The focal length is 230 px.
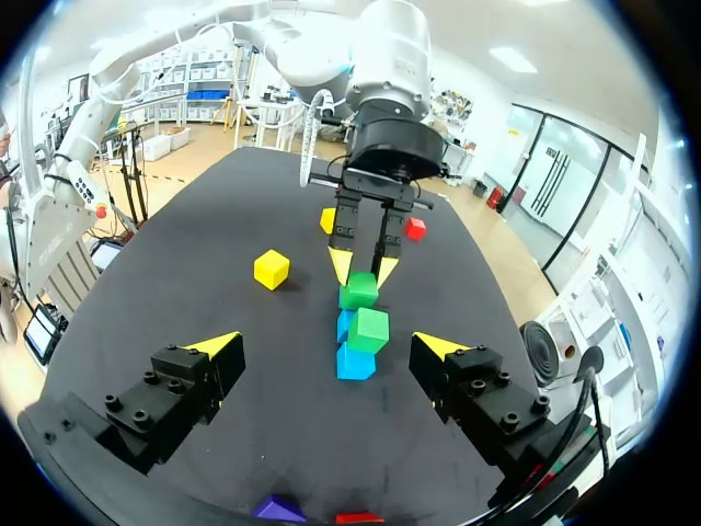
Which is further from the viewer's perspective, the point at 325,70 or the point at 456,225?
the point at 456,225

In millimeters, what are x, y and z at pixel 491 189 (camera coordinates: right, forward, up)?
(3289, 3916, 1378)

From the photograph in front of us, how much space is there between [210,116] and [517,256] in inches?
222.99

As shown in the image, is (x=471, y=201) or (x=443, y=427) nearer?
(x=443, y=427)

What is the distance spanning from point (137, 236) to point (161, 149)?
2.88 meters

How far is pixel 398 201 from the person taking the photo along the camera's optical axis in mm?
224

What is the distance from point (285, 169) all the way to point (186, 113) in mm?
4815

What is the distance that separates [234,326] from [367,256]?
0.732 feet

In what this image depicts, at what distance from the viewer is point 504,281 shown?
187.8 cm

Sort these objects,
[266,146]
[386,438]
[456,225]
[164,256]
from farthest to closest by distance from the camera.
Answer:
1. [266,146]
2. [456,225]
3. [164,256]
4. [386,438]

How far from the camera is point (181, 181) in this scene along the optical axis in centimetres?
180.3

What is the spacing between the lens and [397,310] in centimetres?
29.3

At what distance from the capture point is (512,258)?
2.32m

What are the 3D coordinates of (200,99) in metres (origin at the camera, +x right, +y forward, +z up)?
(-2.544, 3.118, 2.964)

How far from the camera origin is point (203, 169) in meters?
2.06

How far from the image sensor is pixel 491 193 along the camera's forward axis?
366.1 cm

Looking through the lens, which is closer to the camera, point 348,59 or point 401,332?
point 348,59

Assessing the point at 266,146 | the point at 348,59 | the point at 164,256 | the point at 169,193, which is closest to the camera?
the point at 348,59

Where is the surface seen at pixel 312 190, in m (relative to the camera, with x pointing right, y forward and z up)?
(-0.047, 0.487, 0.140)

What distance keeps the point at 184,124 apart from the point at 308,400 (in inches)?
197.08

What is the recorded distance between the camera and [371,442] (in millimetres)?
160

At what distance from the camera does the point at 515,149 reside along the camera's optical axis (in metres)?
3.16

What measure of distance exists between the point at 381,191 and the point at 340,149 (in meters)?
3.65
